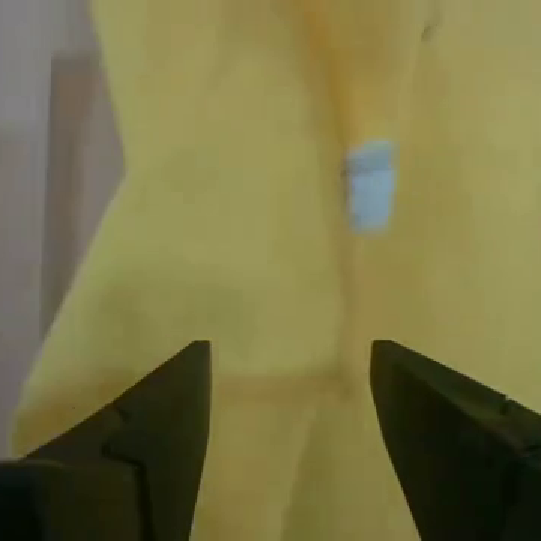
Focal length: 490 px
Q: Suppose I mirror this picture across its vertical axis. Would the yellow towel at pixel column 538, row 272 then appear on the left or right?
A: left
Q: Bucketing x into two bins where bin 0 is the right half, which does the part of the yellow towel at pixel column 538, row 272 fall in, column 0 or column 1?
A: column 0
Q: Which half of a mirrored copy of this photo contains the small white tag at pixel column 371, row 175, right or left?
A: left
